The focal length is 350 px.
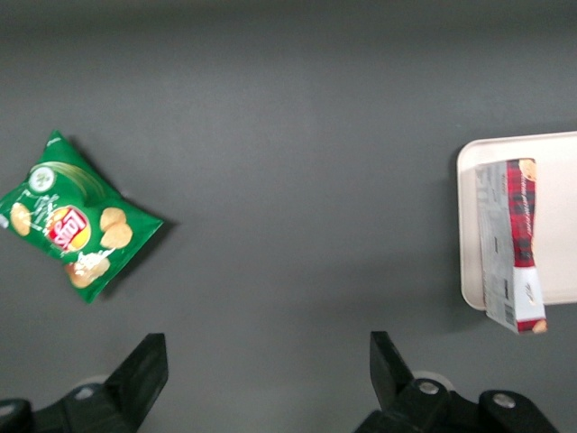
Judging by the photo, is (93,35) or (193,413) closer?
(93,35)

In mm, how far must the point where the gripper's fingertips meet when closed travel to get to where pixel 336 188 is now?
392

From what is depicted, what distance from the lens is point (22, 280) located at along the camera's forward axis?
0.55 meters

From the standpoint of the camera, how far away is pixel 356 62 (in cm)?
51.3

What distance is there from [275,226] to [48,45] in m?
0.42

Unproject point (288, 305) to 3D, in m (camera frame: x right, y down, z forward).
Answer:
(-0.003, 0.133, 0.553)

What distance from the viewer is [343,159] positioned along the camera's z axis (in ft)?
1.73

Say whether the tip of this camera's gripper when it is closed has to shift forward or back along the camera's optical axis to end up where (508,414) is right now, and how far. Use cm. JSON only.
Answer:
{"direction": "back", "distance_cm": 7.5}

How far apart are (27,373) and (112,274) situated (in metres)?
0.24

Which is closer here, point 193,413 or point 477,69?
point 477,69

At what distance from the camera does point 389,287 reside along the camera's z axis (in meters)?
0.55

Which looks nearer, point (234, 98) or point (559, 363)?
point (234, 98)

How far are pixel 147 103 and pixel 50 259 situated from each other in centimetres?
28.6

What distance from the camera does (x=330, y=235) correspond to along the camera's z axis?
1.778ft

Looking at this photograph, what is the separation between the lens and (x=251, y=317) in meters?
0.56

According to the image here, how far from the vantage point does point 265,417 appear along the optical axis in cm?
57.5

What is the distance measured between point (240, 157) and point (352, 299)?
280mm

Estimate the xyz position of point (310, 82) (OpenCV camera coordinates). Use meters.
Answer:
(0.029, -0.205, 0.516)

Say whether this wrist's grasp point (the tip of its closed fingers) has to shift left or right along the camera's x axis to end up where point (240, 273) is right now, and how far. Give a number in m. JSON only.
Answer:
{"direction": "left", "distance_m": 0.067}

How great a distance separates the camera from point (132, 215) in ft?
1.68

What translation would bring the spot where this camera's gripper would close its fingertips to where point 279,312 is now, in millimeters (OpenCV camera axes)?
(-5, 92, 391)

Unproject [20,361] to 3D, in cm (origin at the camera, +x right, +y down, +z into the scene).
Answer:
(-43.7, 22.6, 56.2)

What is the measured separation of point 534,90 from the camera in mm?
520

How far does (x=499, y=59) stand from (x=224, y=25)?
1.335 feet

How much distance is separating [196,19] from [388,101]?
305 millimetres
